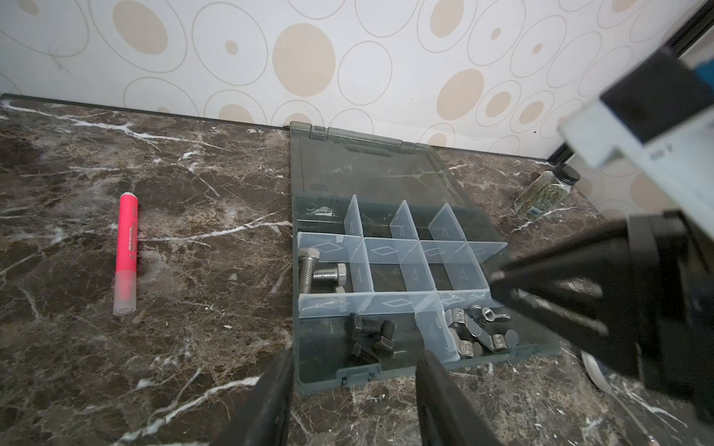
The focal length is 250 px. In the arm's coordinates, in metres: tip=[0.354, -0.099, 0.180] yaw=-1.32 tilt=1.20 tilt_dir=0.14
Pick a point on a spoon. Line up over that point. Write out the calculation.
Spoon: pixel (596, 375)
Spot straight below the gripper: (298, 419)
Error right in the image ≈ 0.371 m
Error up in the image ≈ 0.047 m
Image right, in the arm's axes = (cos(yaw), sin(yaw)) = (cos(-1.32), sin(-1.32)) = (0.248, -0.969)
Image up, in the arm's axes = (-sin(yaw), cos(yaw)) = (0.969, 0.248)
Move = error right × image right + error up × image up = 0.371 × (0.248, -0.969) + 0.047 × (0.969, 0.248) = (0.138, -0.348) m
New position = tip + move = (0.354, -0.099) + (0.138, -0.348) = (0.492, -0.447) m
Length of the move = √(0.138² + (-0.348)²) = 0.374 m
Already lined up (within 0.02 m)? 0.374 ≥ 0.02, so no
